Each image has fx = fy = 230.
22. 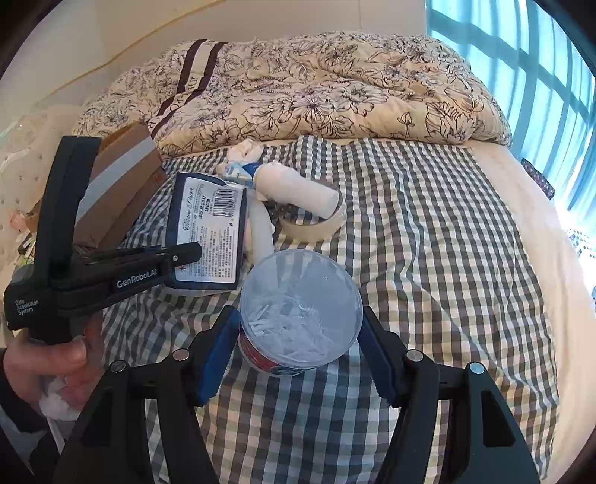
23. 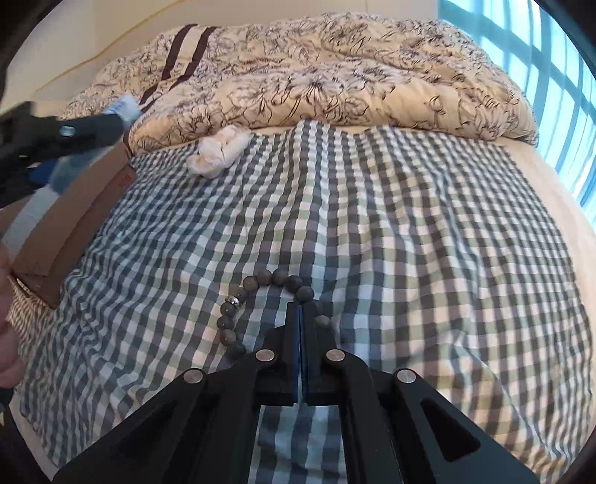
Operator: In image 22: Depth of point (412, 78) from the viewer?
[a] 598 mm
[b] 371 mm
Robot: b
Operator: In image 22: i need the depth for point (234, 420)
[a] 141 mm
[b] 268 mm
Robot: a
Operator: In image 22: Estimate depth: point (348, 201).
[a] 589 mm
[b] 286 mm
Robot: b
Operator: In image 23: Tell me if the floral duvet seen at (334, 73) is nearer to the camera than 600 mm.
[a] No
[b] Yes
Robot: b
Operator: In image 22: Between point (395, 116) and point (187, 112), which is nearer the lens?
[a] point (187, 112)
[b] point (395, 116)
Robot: b
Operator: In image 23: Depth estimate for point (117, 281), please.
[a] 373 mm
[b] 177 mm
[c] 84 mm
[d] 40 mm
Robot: b
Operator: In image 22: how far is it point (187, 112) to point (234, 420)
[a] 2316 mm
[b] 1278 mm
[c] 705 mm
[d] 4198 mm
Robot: c
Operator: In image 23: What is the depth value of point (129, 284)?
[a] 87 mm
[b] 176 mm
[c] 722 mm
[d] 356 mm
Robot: b
